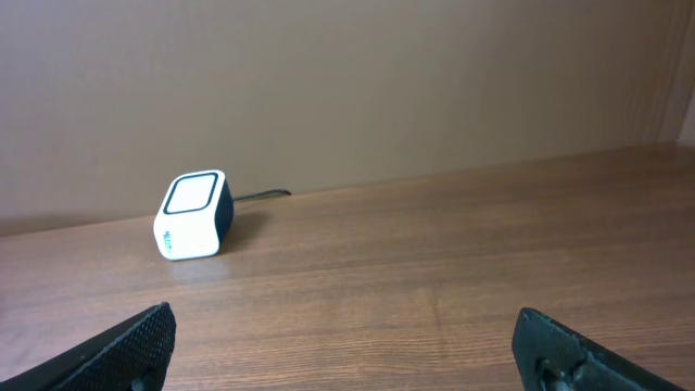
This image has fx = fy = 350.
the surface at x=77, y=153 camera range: 62 centimetres.
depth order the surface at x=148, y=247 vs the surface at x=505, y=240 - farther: The surface at x=148, y=247.
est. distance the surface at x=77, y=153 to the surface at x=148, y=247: 24 centimetres.
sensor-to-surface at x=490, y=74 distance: 55 centimetres.
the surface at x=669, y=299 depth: 31 centimetres.
